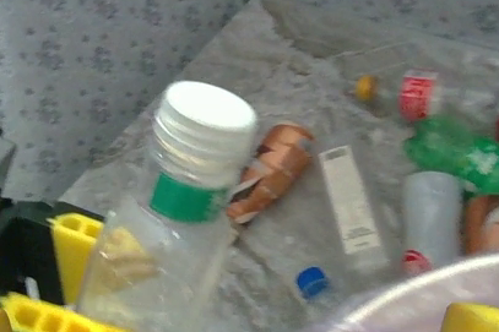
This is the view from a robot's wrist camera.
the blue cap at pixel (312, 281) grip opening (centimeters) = 3.0
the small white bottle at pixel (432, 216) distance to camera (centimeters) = 45.1
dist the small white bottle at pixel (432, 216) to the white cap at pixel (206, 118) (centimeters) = 34.6
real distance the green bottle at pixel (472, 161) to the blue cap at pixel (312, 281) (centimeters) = 19.6
